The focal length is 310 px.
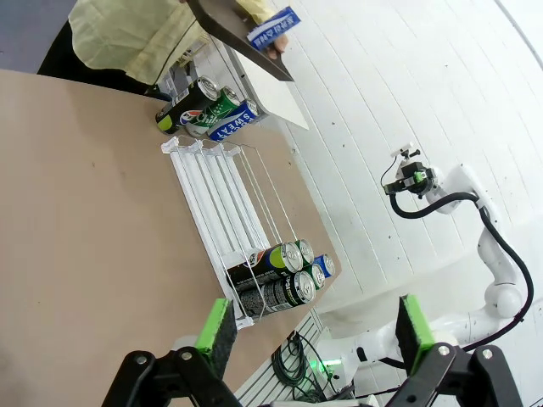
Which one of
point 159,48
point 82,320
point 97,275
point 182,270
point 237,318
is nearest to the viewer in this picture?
point 82,320

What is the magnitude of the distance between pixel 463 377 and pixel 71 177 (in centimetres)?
46.4

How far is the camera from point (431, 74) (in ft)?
5.411

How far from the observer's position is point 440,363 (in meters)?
0.080

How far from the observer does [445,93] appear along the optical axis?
5.333ft

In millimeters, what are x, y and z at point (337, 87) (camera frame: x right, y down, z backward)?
(445, -808, -1943)

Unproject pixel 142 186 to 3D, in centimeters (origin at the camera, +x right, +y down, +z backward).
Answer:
(-21.5, -3.6, -48.5)

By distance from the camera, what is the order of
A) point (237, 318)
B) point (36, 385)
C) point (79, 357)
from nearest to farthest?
point (36, 385) < point (79, 357) < point (237, 318)

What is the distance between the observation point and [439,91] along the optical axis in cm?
164.2

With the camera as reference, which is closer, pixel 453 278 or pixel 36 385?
pixel 36 385

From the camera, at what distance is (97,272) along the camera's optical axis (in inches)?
13.93

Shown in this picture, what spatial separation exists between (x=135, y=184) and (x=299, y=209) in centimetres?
63.3

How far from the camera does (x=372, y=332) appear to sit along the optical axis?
933 millimetres

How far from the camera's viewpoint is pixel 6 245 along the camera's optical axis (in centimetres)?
25.6

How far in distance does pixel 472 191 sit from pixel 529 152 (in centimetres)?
126.1

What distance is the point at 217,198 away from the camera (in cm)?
63.9

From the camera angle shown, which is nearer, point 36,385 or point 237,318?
point 36,385

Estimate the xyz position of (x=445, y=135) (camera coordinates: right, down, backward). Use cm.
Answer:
(106.9, -44.5, -165.4)

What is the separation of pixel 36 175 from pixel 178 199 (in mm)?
269

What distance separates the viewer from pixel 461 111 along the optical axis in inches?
62.63

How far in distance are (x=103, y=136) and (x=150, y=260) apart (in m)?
0.218

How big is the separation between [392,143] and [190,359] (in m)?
1.943

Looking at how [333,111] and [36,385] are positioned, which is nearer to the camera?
[36,385]
